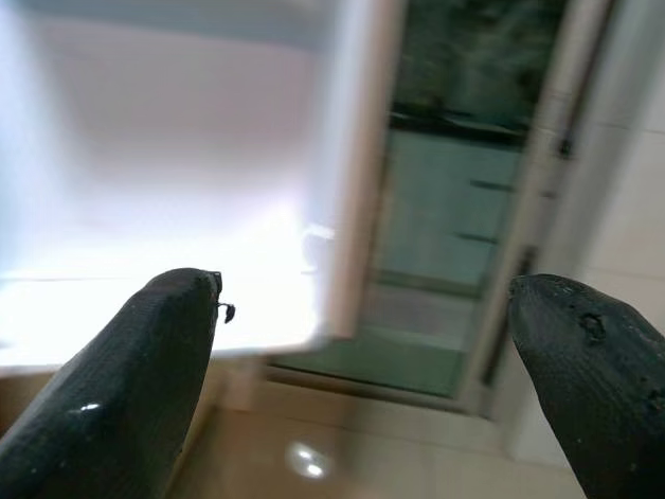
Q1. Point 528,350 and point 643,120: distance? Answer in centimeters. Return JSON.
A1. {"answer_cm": 89.6}

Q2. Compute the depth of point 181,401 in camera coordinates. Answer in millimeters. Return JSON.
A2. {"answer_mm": 74}

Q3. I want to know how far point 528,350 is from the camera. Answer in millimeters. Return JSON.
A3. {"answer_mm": 86}

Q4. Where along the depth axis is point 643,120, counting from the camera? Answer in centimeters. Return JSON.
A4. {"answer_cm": 76.7}

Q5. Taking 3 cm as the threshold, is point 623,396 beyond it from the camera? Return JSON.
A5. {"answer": true}

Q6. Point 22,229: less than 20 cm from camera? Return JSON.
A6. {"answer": false}

